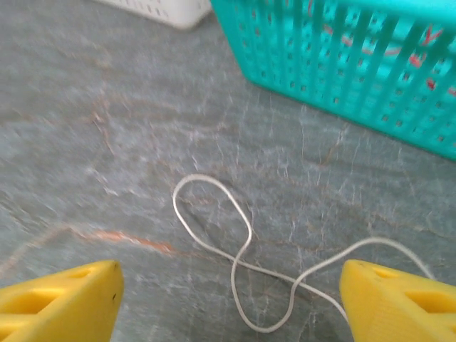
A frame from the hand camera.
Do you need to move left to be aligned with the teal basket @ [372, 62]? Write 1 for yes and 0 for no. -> 0
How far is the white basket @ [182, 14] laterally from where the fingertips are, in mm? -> 45 mm to the left
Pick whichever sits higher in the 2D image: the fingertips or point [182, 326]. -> the fingertips
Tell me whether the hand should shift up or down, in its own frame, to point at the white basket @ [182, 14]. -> up
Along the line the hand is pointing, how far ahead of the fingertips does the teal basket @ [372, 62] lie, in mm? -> 74 mm
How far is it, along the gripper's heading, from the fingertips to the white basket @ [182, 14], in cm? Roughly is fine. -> 22 cm
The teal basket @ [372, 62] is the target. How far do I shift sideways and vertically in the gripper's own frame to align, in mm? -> 68 mm to the right, 60 mm up
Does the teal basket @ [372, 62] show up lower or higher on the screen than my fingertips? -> higher
